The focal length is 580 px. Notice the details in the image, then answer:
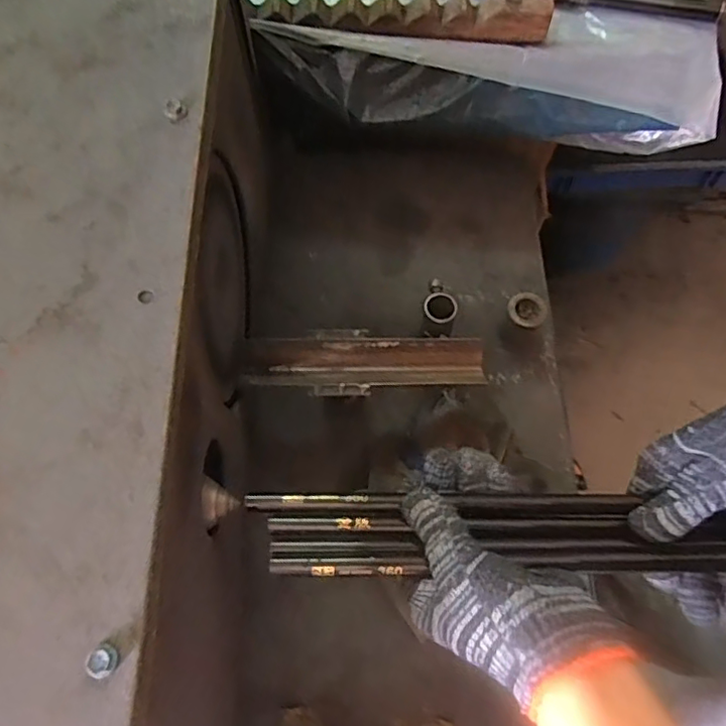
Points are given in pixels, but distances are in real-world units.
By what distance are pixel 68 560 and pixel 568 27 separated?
21.03 inches

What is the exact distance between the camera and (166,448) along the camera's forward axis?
0.253 m

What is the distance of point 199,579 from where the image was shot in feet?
1.069

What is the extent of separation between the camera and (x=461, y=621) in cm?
29.6

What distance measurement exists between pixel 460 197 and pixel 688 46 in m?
0.222

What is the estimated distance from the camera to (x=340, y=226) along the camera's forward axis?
1.827 feet

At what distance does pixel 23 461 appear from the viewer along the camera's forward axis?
0.245m

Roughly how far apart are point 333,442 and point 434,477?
13.0 centimetres

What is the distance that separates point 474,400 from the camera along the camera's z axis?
1.571ft

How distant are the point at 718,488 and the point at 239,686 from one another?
1.076ft

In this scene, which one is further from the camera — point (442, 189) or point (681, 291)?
point (681, 291)

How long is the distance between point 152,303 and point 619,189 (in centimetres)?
105.5

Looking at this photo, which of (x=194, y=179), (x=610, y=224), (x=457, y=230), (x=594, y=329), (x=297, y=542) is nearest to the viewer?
(x=194, y=179)

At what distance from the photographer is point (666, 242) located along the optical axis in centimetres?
142.9

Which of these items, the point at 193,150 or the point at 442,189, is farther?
the point at 442,189

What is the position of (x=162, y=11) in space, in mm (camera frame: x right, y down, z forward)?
(-120, -211, 348)

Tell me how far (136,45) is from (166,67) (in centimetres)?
2.7

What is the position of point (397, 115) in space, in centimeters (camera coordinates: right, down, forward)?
(3.0, -21.2, 49.8)

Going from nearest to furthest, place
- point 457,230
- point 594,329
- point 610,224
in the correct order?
1. point 457,230
2. point 610,224
3. point 594,329

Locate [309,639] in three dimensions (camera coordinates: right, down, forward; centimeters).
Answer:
(-4.0, 20.4, 42.9)

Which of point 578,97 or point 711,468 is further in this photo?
point 578,97

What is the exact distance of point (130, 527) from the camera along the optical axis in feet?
0.781

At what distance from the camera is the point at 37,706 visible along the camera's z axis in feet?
0.701
